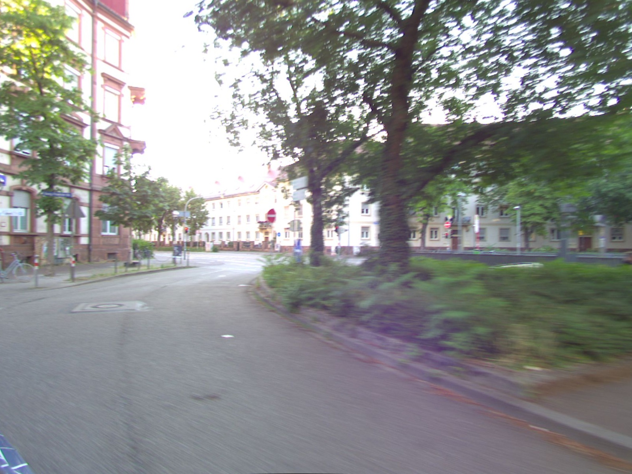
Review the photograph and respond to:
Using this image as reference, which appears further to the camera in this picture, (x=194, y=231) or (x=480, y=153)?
(x=194, y=231)

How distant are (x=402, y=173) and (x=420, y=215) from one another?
41.5m

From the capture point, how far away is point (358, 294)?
290 inches

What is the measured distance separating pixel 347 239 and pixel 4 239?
35.9 m

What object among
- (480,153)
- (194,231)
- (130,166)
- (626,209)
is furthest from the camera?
(194,231)

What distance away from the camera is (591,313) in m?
5.37

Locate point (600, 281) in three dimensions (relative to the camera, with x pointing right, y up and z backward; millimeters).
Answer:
(5423, -827, -7771)

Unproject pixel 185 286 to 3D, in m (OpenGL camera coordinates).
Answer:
(-4.58, -1.67, -13.64)

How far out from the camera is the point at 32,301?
960 centimetres

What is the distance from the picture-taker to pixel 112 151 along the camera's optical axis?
25661mm

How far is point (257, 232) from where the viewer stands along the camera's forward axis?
69.4m

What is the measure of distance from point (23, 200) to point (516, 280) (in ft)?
71.9

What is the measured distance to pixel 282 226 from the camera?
183 ft

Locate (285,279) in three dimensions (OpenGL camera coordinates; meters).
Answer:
(-0.85, -1.15, -10.88)

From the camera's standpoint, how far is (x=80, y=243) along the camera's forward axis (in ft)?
76.0

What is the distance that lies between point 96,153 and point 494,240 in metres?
49.6

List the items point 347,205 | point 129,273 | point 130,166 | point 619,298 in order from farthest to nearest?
point 130,166 > point 129,273 > point 347,205 > point 619,298

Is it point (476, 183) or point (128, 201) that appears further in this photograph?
point (128, 201)

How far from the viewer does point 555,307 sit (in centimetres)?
570

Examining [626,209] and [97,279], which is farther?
[626,209]

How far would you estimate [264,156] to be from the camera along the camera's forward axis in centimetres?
1323

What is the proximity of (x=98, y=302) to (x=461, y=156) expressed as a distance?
9.13 meters

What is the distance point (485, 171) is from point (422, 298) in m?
4.78
